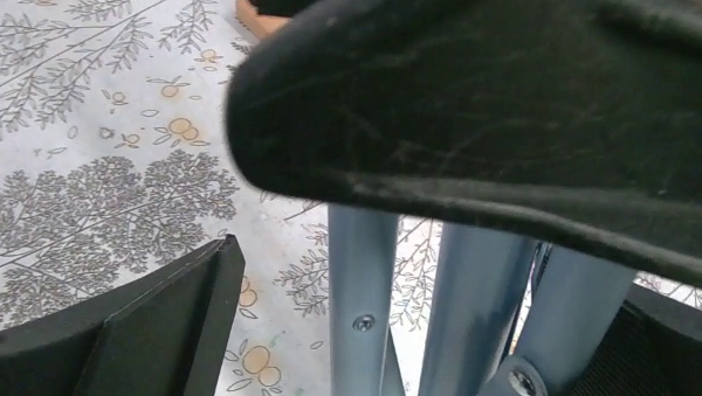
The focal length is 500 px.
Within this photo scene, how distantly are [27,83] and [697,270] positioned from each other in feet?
1.042

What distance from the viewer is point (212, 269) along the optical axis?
0.422 ft

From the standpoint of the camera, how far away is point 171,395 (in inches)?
4.24

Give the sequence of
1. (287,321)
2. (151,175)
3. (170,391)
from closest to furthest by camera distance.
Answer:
(170,391)
(287,321)
(151,175)

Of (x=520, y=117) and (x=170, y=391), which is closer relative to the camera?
(x=520, y=117)

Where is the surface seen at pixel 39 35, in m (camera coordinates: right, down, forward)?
(-0.175, -0.092, 0.293)

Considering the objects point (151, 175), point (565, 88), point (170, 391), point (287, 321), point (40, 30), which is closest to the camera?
point (565, 88)

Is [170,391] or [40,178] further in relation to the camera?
[40,178]

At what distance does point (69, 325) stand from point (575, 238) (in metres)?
0.080

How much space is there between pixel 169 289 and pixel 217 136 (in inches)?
7.41

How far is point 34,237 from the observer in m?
0.247

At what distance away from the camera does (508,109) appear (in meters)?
0.044

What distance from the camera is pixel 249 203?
0.884 feet

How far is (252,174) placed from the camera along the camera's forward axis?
46 mm

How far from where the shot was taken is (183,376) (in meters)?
0.112

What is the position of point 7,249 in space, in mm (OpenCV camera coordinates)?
(-157, 23, 243)

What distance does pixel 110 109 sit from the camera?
0.280 meters

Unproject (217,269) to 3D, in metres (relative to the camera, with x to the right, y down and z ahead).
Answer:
(-0.034, 0.018, 0.132)

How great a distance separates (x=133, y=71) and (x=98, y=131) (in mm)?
42

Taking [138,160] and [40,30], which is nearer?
[138,160]

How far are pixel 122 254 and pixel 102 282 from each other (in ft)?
0.050

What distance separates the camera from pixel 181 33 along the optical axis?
12.15 inches

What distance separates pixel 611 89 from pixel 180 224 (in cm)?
24.2
